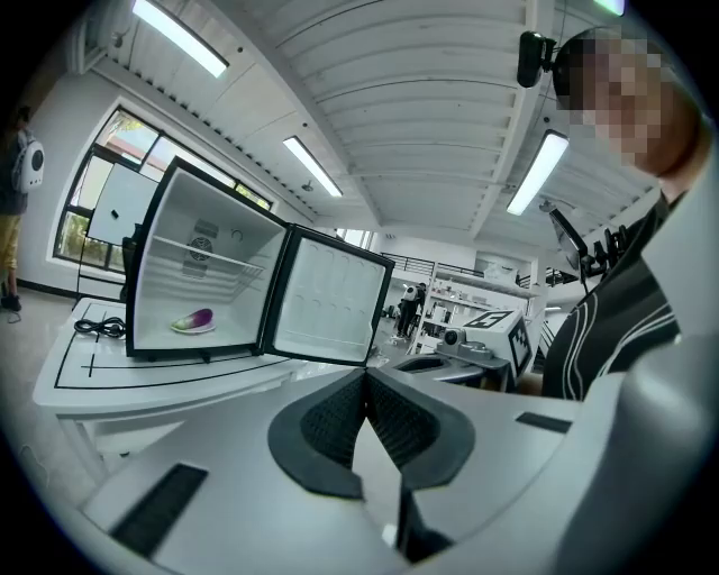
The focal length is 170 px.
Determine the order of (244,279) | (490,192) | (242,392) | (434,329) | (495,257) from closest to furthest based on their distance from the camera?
(242,392) < (244,279) < (490,192) < (434,329) < (495,257)

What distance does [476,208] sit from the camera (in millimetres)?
2410

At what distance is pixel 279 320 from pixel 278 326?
20 mm

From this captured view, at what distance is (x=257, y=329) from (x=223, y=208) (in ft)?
1.367

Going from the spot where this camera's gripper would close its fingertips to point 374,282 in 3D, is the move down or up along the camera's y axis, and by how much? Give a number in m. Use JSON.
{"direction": "up", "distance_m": 0.064}

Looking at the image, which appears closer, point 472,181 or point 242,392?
point 242,392

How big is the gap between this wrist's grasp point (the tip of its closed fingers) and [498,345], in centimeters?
13.6

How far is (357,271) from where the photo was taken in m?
0.639

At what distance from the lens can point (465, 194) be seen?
2.211 metres

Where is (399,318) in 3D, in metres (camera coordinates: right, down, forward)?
(0.768, 0.708, 3.510)

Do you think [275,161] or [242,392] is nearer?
[242,392]

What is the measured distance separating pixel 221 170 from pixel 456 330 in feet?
13.329

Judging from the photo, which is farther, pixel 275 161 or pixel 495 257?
pixel 495 257

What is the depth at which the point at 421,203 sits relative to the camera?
2847 millimetres

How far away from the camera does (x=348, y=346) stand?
62.4 cm

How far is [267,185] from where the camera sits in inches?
116.68

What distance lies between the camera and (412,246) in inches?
151.91

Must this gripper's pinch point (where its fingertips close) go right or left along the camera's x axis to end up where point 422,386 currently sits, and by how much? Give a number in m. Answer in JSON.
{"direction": "right", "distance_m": 0.022}

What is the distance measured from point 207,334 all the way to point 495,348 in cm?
68.7

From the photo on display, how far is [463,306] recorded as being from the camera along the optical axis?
2.623 m

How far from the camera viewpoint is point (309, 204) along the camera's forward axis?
3.928 metres

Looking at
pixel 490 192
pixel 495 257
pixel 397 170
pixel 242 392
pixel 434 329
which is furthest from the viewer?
pixel 495 257

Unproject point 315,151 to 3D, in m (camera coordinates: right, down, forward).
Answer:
(-0.700, -1.962, 2.057)

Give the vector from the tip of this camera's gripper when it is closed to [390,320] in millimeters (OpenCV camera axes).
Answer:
(585, 721, 3500)

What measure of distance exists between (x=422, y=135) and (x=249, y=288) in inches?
85.96

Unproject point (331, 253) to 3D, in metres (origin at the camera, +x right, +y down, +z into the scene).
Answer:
(-0.112, -0.115, 0.600)

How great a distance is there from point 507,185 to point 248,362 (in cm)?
276.3
